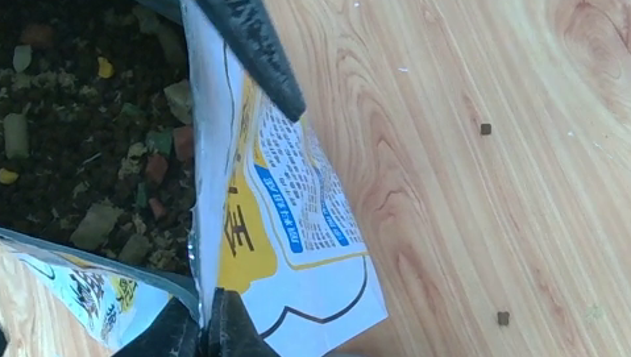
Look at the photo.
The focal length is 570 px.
What depth would a depth sensor at the camera report for pixel <243, 337>? I need it in centimetres. Number only. 10.2
Compute the depth of pixel <602, 98> in camera coordinates. I need it in centimetres. Number only. 44.3
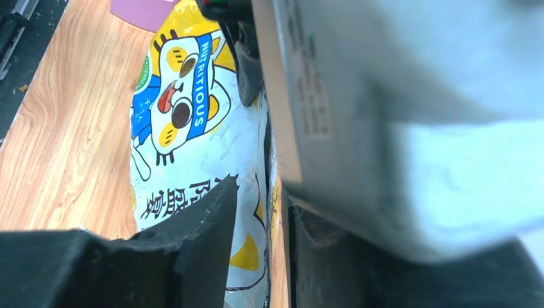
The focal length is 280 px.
What depth would a depth sensor at the camera report for pixel <33, 153>? I need it in centimetres. Number only. 32.7
Compute the depth of pixel <187, 79> in camera coordinates. I need it in centimetres. Number only. 21.6
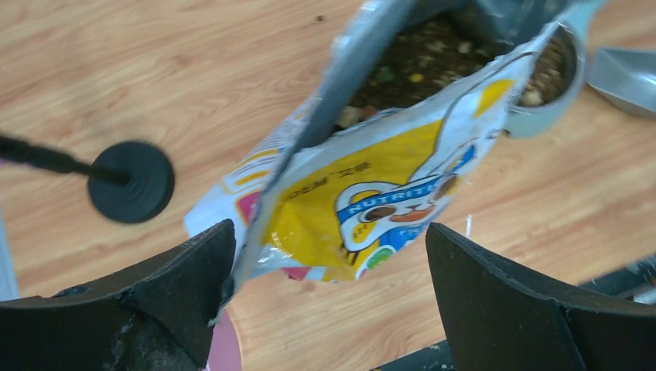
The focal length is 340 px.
What depth would a depth sensor at the camera report for pixel <162, 294>? I need it in centimetres. Number only. 8.3
Compute the depth of pixel <149, 235> in camera coordinates. I need it in centimetres. Number only. 42.4
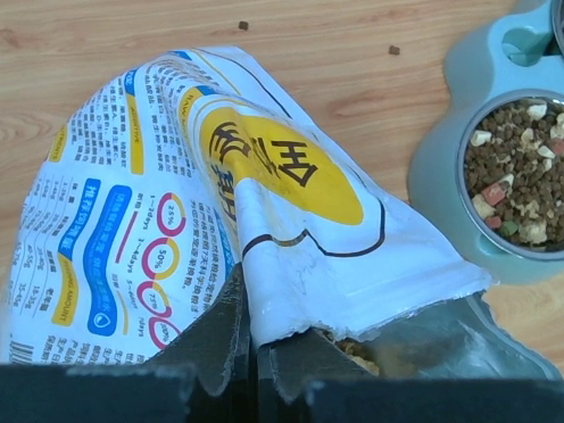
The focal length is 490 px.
What depth would a depth sensor at the camera report for pixel <118, 207>? I need it in centimetres. Number only. 18.7
Compute the depth of pixel <189, 249> in camera coordinates. I need it in centimetres. Number only. 17.3
